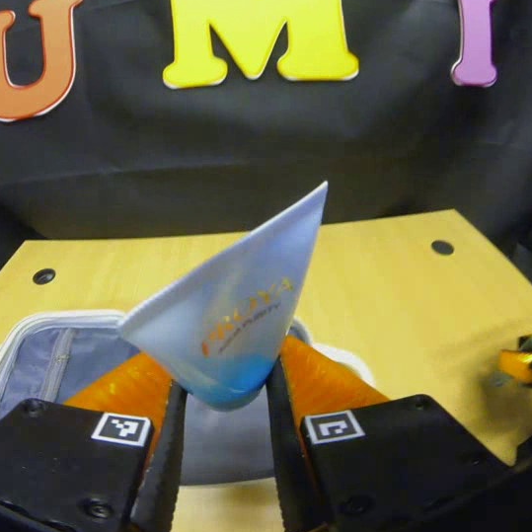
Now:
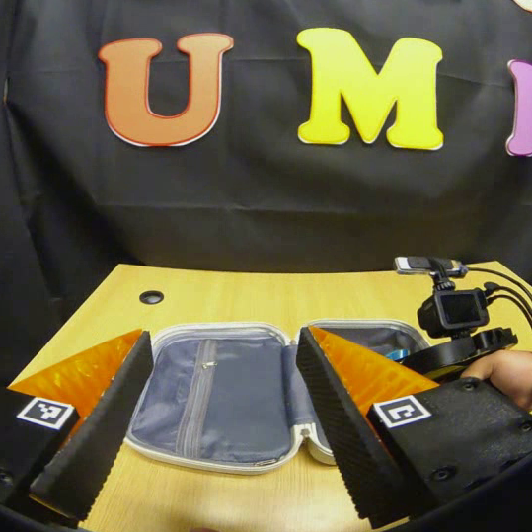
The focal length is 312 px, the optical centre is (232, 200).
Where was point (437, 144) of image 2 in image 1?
[351, 72]
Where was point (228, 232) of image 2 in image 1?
[111, 198]
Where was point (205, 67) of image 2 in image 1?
[57, 26]
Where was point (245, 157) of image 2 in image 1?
[110, 114]
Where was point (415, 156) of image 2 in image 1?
[321, 90]
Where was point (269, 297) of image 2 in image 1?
[162, 265]
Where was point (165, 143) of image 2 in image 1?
[30, 113]
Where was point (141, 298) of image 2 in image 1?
[35, 278]
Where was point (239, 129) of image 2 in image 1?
[100, 85]
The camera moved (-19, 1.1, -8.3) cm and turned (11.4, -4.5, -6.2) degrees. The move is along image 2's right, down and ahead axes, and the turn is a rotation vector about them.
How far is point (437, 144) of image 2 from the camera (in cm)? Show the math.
Match in image 1: (351, 72)
Lens distortion: too large to triangulate
Estimated depth ≈ 57.5 cm
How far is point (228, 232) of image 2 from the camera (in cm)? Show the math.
Match in image 1: (111, 198)
Lens distortion: too large to triangulate
Estimated depth ≈ 68.1 cm
